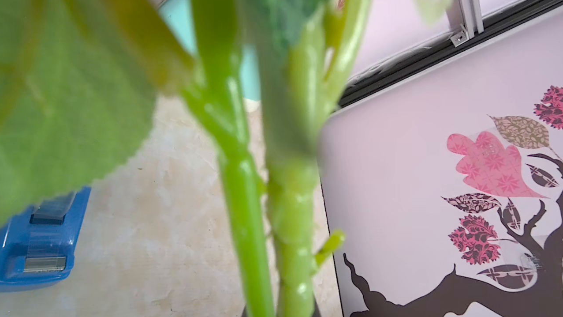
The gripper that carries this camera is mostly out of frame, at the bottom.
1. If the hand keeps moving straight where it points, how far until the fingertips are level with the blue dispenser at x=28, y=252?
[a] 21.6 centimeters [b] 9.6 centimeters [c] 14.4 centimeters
b
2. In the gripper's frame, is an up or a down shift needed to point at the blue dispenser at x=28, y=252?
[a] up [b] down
b
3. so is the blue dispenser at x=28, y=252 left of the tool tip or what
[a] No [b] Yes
b
